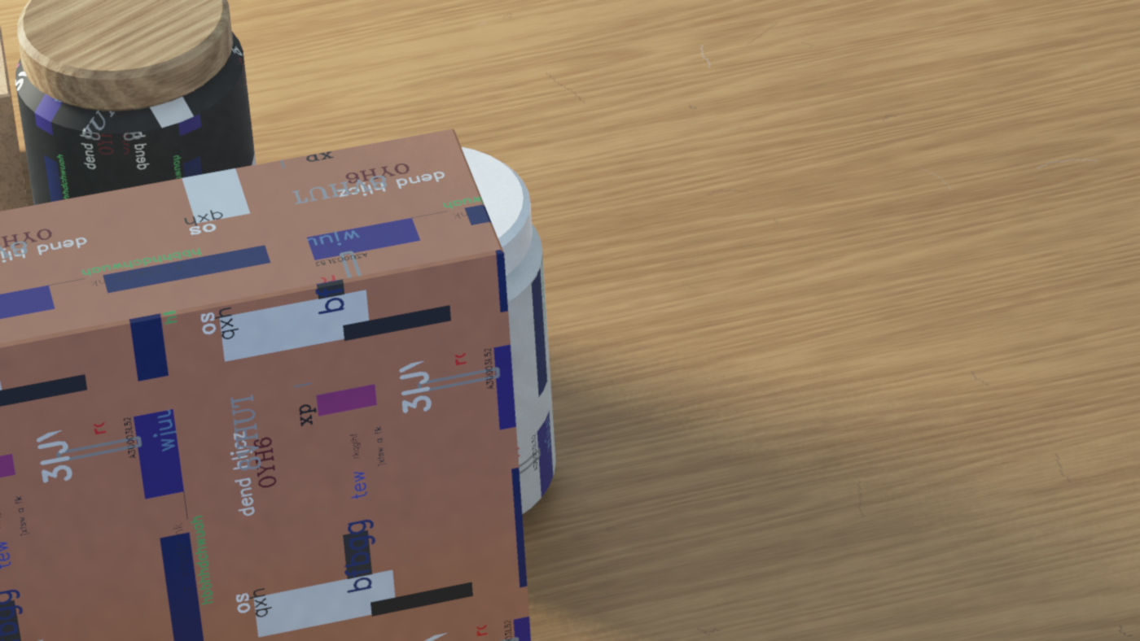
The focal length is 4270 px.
**Question:** Give me the depth of the spot at pixel (858, 424). Use feet.
**Answer:** approx. 4.4ft

**Question:** What depth does the camera see the spot at pixel (715, 121) at in feet?
**Answer:** approx. 4.8ft

**Question:** Let me check the distance from the spot at pixel (858, 424) to the spot at pixel (339, 337). Use feet.
**Answer:** approx. 0.9ft

**Question:** How far is the spot at pixel (1131, 607) from me, looking through this camera in feet?
**Answer:** approx. 4.2ft

**Question:** How far back from the lens is the spot at pixel (138, 89) in feet?
**Answer:** approx. 4.3ft

**Question:** Straight-line distance, the spot at pixel (138, 89) to the spot at pixel (715, 121) in feet?
**Answer:** approx. 0.8ft

**Question:** camera to the spot at pixel (236, 612) distance pls
Use feet.
**Answer:** approx. 3.8ft

**Question:** please estimate depth for the spot at pixel (339, 337)
Use feet.
**Answer:** approx. 3.6ft

